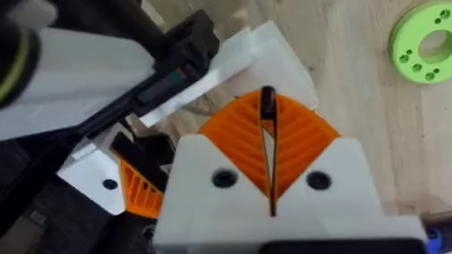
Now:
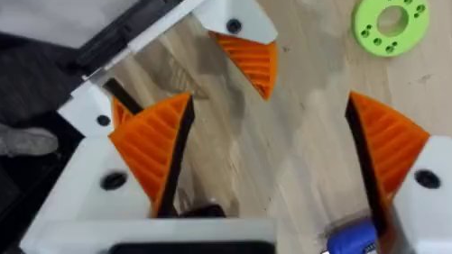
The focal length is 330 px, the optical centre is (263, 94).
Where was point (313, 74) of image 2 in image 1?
[339, 95]
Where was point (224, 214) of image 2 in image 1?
hidden
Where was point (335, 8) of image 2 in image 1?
[371, 27]
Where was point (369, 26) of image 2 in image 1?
[409, 51]
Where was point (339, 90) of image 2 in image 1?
[367, 113]
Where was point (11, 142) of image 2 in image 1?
hidden
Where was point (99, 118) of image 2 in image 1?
[105, 182]
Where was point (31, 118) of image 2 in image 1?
hidden
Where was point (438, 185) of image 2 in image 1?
on the gripper
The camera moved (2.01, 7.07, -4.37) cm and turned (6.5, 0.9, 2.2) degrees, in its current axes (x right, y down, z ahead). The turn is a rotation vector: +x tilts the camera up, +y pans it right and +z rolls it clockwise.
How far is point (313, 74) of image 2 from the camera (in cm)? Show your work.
Match in image 1: (339, 95)
Lens distortion: small
Corrected for the turn = (339, 95) rotated by (-6.5, -0.9, -2.2) degrees = (335, 130)
Shift in y = 130 - 74 = 56 px
Pixels from centre = 130 - 94 = 36 px
Depth = (focal length · move down - pixels from centre · move ahead) / shift = (330 · 7.07 - 36 · (-4.37)) / 56 = (2333.1 - (-157.32)) / 56 = 2490.42 / 56 = 44.5 cm
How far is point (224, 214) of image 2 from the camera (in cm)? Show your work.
Match in image 1: hidden, so can't triangulate
Depth by eye ≈ 52.7 cm
